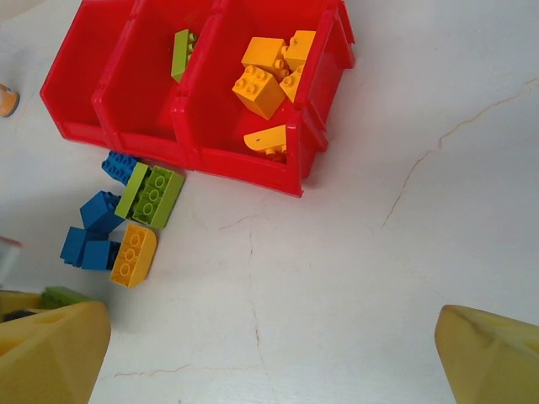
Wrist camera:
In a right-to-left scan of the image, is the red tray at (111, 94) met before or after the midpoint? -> After
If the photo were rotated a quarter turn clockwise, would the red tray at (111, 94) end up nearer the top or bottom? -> Top
